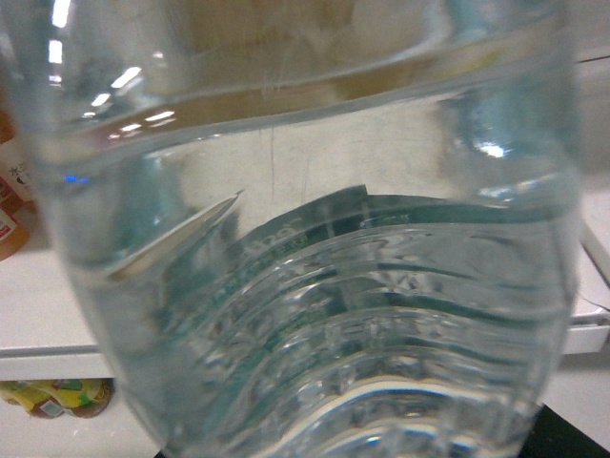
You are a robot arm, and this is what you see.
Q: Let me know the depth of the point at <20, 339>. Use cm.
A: Roughly 37.3 centimeters.
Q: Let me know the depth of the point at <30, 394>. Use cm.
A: Roughly 57.3 centimeters.
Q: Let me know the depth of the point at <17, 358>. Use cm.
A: Roughly 35.6 centimeters.
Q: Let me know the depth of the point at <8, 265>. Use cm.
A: Roughly 47.7 centimeters.
